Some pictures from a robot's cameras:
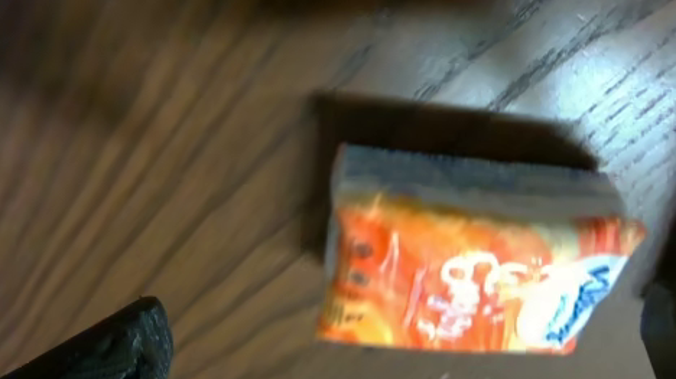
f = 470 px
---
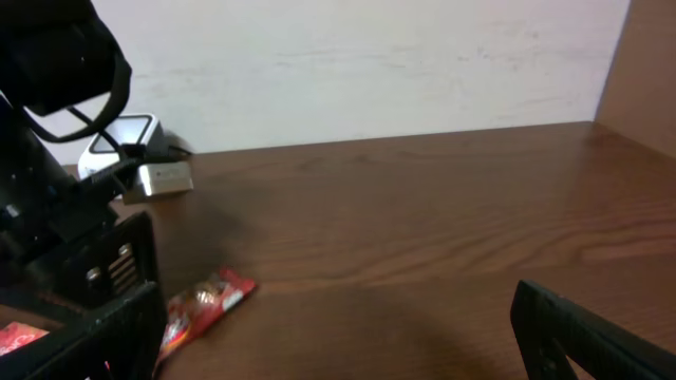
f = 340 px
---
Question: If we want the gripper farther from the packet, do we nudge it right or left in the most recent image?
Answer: right

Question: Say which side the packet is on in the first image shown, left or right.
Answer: right

